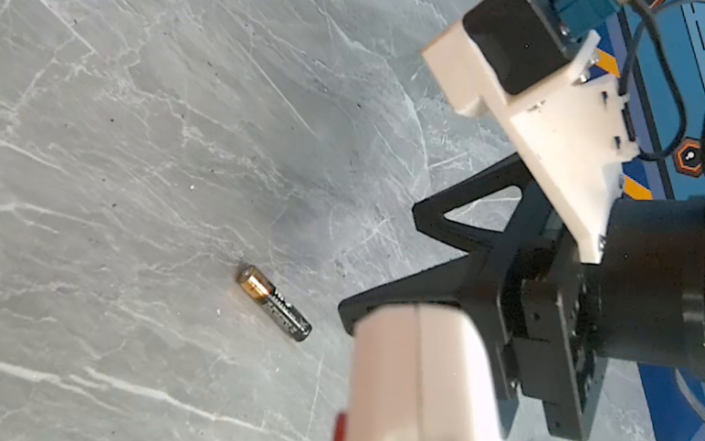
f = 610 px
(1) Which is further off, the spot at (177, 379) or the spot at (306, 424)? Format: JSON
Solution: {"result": "spot at (306, 424)"}
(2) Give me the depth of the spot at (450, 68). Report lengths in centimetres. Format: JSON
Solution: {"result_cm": 19.8}
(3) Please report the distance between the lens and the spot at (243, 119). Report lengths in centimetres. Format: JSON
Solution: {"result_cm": 31.0}
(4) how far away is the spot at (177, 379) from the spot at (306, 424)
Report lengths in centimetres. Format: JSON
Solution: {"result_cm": 7.4}
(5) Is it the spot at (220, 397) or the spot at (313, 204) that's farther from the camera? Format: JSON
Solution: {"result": "spot at (313, 204)"}
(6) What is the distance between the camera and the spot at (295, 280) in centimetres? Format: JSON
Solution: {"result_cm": 31.6}
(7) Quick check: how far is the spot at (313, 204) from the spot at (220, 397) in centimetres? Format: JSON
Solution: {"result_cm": 10.6}
